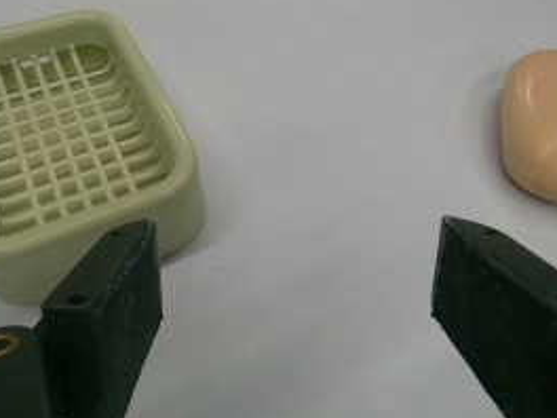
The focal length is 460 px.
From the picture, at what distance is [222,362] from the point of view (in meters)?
0.150

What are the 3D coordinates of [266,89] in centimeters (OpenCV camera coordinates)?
(-0.6, -6.0, 23.3)

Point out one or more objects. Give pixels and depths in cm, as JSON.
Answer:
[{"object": "soap dish", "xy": [58, 150], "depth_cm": 17.4}]

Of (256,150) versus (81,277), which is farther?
(256,150)

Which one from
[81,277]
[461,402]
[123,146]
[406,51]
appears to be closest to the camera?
[81,277]

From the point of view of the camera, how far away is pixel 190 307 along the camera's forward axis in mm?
161

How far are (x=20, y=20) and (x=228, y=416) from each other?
0.806 ft

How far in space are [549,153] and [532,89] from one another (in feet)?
0.119

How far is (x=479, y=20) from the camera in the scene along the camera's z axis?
28.5 centimetres

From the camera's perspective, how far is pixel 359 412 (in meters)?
0.145

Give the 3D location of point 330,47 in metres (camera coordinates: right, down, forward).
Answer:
(0.028, -0.089, 0.258)

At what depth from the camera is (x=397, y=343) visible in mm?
159

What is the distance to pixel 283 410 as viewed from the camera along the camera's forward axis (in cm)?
14.3

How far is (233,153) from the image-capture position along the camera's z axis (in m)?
0.207

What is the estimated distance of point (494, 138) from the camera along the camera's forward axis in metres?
0.224

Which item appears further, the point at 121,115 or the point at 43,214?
the point at 121,115

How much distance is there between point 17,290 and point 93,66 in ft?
0.373

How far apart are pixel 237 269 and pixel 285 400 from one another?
0.165ft
